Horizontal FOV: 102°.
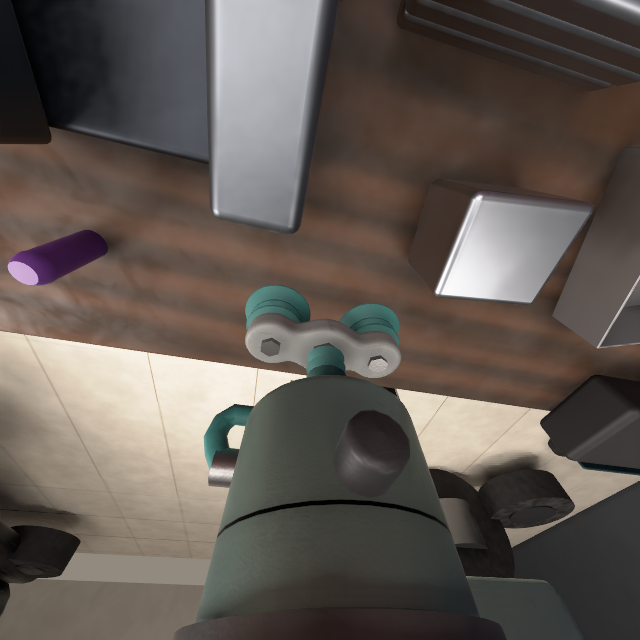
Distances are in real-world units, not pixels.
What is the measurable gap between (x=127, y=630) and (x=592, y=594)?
231.43 inches

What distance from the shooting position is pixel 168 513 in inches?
102.67

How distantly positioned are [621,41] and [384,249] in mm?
141

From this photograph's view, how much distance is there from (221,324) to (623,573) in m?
4.15

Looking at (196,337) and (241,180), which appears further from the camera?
(196,337)

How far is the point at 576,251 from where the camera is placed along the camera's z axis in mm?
217

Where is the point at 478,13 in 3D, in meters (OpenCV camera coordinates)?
(0.069, -0.134, 0.112)

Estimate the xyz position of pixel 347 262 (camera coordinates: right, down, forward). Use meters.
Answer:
(0.024, -0.049, 0.220)

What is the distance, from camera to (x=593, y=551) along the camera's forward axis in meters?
2.52

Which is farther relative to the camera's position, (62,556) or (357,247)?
(62,556)

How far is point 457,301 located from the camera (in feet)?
0.80

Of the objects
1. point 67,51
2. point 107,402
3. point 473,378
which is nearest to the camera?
point 67,51

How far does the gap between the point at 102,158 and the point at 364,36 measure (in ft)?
0.60

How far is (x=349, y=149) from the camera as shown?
175 millimetres

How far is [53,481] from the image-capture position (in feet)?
7.25

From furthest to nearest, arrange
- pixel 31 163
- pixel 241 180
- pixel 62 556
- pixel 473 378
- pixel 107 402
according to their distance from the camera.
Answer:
pixel 62 556 > pixel 107 402 > pixel 473 378 > pixel 31 163 > pixel 241 180

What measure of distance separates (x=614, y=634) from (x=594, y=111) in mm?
4376

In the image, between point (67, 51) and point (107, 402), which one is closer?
point (67, 51)

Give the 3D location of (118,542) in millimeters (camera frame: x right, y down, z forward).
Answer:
(-2411, 2662, 3069)

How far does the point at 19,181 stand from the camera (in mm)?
184

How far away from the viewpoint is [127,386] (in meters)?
1.55

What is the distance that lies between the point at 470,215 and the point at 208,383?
5.424 feet

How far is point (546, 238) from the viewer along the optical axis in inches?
5.71
